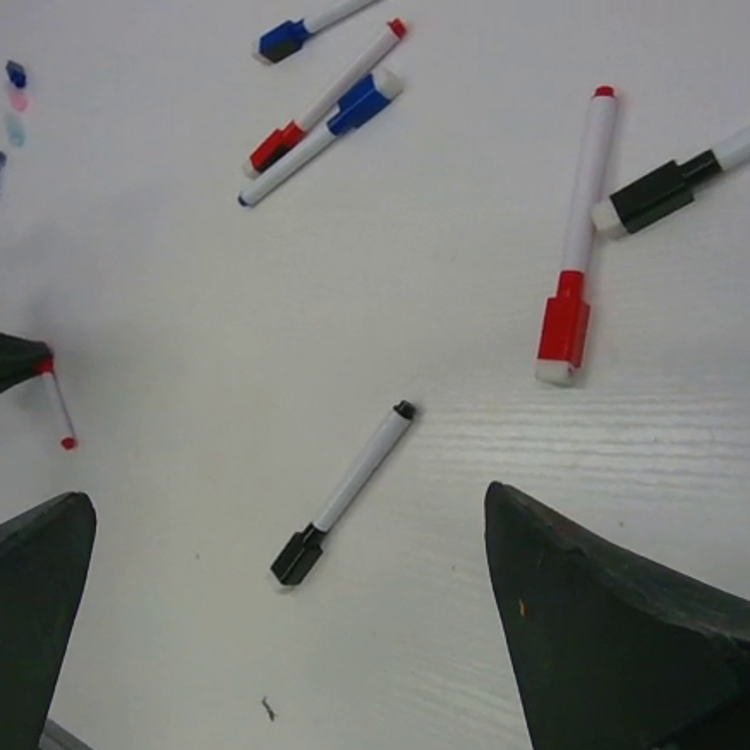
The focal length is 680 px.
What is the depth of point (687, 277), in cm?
22.6
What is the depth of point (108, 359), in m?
0.470
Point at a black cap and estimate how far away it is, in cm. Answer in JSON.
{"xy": [301, 553], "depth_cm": 31.2}
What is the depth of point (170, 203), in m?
0.445
